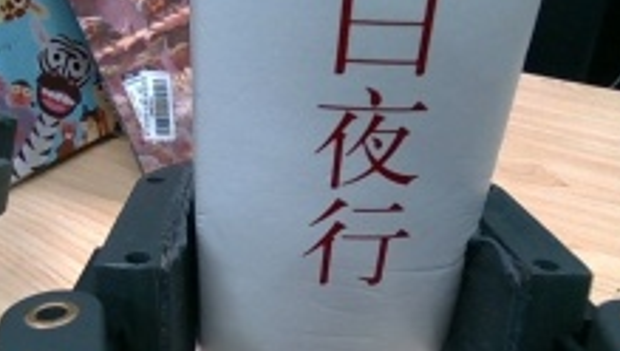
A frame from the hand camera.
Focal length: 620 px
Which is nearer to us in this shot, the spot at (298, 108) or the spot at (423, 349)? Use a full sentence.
Comparing the spot at (298, 108) with the spot at (423, 349), the nearer to the camera is the spot at (298, 108).

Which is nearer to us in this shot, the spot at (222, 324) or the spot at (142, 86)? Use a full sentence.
Comparing the spot at (222, 324) with the spot at (142, 86), the nearer to the camera is the spot at (222, 324).

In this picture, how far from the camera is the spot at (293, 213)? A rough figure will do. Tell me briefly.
The scene depth at the spot at (293, 213) is 0.08 m.

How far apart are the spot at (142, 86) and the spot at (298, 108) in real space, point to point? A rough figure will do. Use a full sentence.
The real-world distance between the spot at (142, 86) and the spot at (298, 108) is approximately 0.29 m.

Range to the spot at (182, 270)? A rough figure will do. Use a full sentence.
In this image, the depth of the spot at (182, 270) is roughly 0.08 m.

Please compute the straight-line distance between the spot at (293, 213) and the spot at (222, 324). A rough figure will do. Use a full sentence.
Going straight from the spot at (293, 213) to the spot at (222, 324) covers 0.02 m.

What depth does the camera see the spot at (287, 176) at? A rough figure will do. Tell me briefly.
The spot at (287, 176) is at a depth of 0.07 m.

